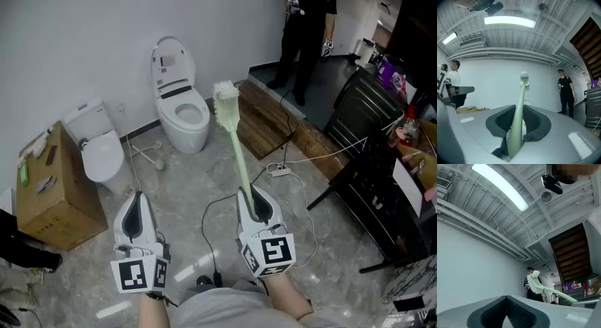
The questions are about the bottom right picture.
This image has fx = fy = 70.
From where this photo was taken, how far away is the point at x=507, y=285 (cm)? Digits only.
168.3
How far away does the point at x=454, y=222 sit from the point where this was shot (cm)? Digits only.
122.9
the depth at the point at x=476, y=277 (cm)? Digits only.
111.7
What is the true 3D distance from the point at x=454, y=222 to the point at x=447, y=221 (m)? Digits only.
0.205
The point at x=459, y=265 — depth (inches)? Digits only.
37.3
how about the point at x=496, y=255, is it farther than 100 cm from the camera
yes
